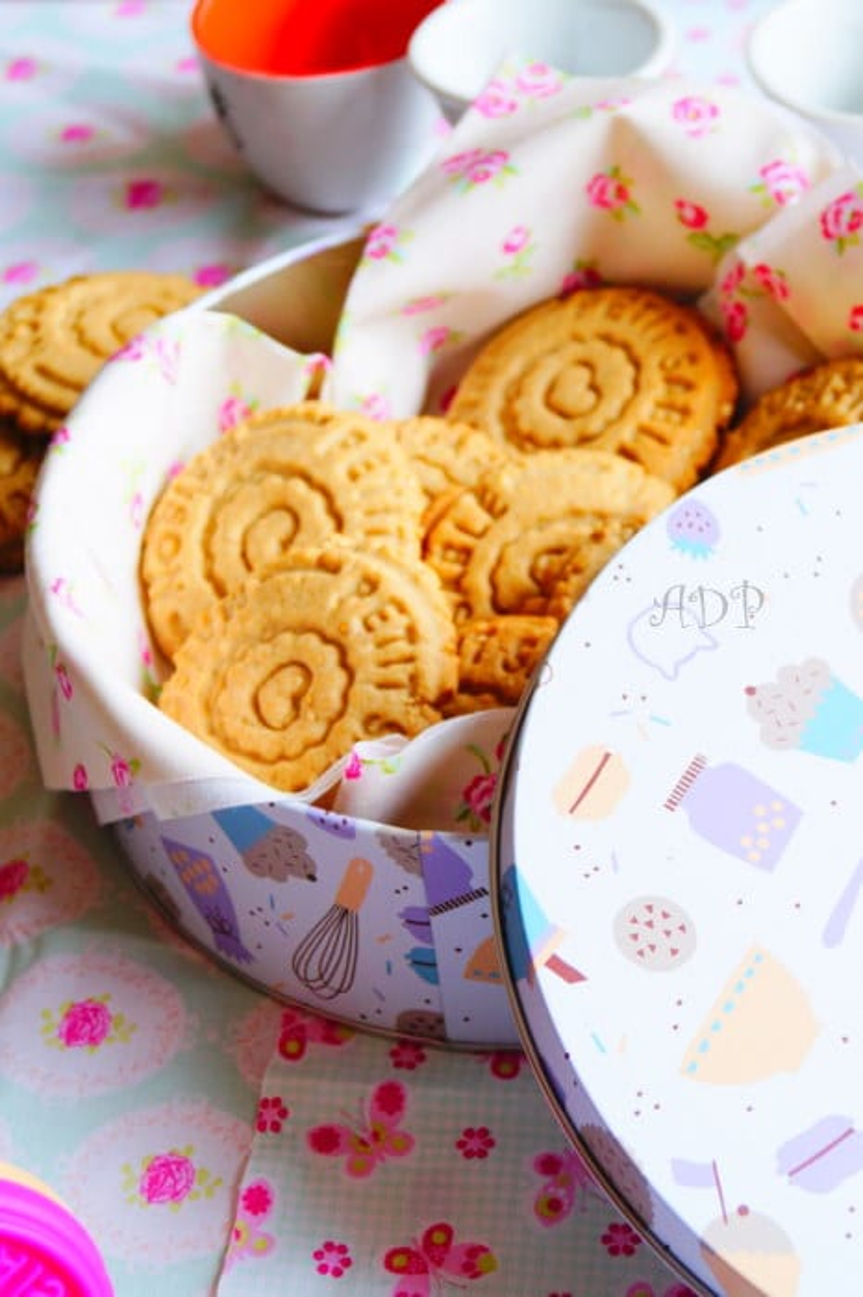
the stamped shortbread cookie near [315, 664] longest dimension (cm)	6.8
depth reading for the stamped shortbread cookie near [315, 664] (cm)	55.2
